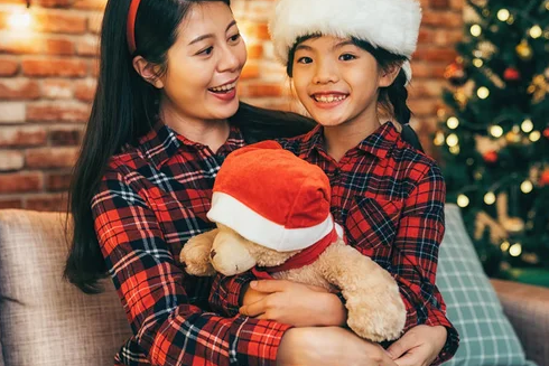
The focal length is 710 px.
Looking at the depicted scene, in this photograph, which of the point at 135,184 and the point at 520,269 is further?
the point at 520,269

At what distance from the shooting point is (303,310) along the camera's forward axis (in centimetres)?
118

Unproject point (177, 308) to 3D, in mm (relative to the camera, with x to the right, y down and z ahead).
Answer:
(-173, 225, 1285)

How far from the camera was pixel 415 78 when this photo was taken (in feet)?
12.3

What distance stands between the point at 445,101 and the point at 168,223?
7.36ft

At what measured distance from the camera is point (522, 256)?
3.30 metres

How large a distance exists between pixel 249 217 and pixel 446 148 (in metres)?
2.42

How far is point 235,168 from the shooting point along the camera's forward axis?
1.11 m

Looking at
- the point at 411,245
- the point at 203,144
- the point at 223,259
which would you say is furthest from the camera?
the point at 203,144

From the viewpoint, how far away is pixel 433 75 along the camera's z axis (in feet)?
12.6

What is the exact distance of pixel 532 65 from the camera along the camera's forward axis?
10.6ft

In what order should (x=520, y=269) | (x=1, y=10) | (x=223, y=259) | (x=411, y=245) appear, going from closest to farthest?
(x=223, y=259) < (x=411, y=245) < (x=1, y=10) < (x=520, y=269)

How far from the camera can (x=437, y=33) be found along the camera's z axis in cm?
382

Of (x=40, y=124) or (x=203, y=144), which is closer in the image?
(x=203, y=144)

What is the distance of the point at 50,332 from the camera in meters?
1.64

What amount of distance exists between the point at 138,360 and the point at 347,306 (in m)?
0.51

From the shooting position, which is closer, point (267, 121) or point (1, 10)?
point (267, 121)

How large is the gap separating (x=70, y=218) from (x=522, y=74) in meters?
2.26

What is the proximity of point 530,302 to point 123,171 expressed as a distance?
4.12 ft

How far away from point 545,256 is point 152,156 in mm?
2323

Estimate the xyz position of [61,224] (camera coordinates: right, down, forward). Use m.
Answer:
(-0.52, 0.10, 1.75)

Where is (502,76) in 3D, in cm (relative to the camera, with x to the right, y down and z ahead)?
(104, -49, 325)

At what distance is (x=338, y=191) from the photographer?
140 centimetres
